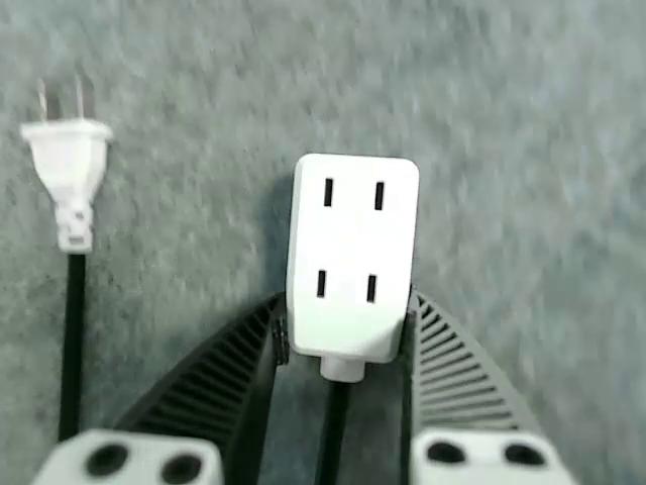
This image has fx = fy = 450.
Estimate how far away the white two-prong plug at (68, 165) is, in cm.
12.7
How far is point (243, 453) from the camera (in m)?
0.088
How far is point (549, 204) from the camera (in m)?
0.116
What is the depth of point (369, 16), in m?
0.124
